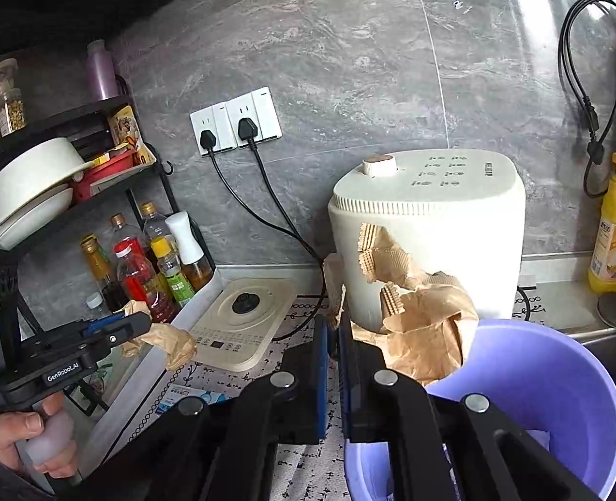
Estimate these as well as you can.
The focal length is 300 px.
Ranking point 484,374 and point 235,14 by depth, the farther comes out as point 235,14.
